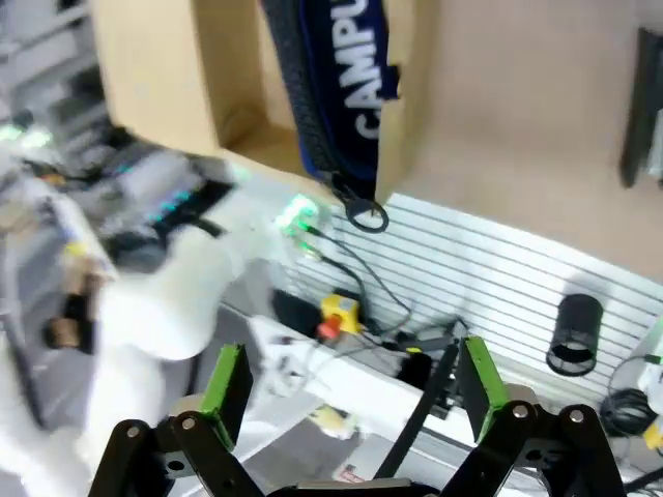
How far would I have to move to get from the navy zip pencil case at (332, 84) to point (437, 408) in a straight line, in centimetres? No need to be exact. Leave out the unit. 68
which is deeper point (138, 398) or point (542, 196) point (138, 398)
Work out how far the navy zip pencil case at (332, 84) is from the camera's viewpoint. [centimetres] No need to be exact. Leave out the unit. 26
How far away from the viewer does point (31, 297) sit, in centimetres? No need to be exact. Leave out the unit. 288
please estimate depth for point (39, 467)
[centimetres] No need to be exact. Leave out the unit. 37
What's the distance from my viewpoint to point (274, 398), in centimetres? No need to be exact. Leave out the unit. 107
